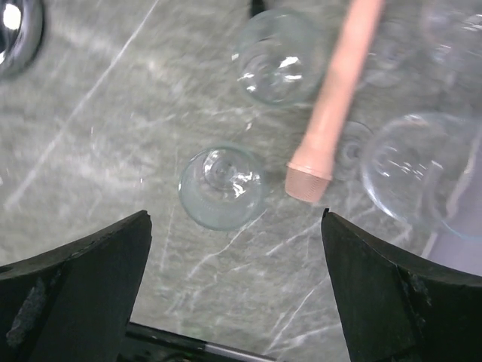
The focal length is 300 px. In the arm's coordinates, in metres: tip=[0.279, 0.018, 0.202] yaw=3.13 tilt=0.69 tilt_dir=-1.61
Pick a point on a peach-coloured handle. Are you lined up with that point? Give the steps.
Peach-coloured handle: pixel (331, 105)
Going straight down, the gripper lands at: (239, 164)
Gap right in the image ≈ 0.094 m
Gap up in the image ≈ 0.063 m
Image right, in the arm's axes = (cos(yaw), sin(yaw)) = (cos(3.13), sin(3.13)) = (-1.000, 0.012)
Image up, in the arm's axes = (-sin(yaw), cos(yaw)) = (-0.012, -1.000)
Move = gap right × image right + gap up × image up = 0.094 × (-1.000, 0.012) + 0.063 × (-0.012, -1.000) = (-0.095, -0.062) m
New position = tip + move = (0.279, 0.018) + (-0.095, -0.062) = (0.184, -0.044) m
Length of the move = √((-0.095)² + (-0.062)²) = 0.113 m
Lined up (within 0.02 m)? 0.113 ≥ 0.02, so no
